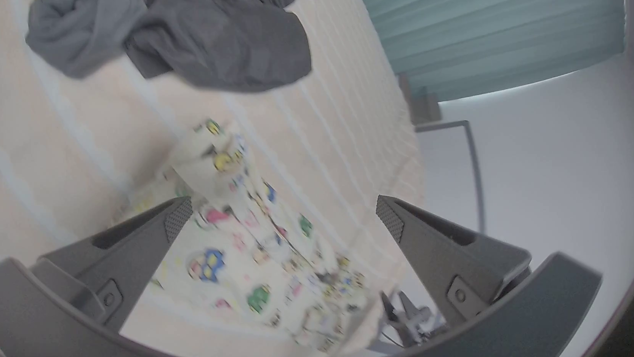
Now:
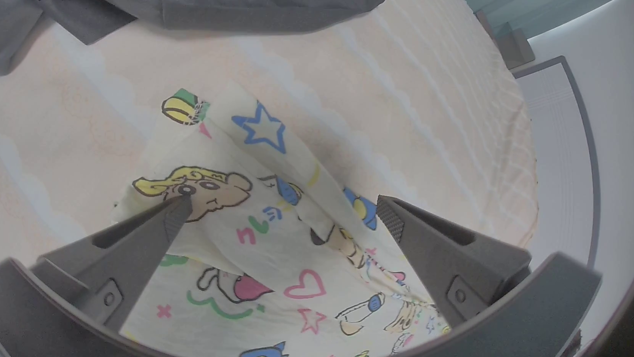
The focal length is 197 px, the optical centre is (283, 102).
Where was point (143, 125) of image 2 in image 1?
[176, 130]
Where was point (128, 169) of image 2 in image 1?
[166, 154]
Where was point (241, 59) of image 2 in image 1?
[223, 105]
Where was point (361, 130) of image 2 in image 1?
[274, 149]
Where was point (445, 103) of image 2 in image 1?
[335, 143]
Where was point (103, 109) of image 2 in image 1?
[156, 119]
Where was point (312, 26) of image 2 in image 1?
[260, 91]
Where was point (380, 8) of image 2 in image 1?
[304, 79]
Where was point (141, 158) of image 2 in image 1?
[173, 146]
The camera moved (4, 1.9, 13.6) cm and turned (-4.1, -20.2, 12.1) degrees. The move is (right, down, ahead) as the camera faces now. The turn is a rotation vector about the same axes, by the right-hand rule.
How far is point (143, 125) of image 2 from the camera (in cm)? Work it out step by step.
Same point in image 1: (176, 130)
Lens distortion: too large to triangulate
Depth by eye ≈ 9.1 cm
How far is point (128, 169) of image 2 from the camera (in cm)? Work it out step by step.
Same point in image 1: (166, 154)
Lens distortion: too large to triangulate
Depth by eye ≈ 8.2 cm
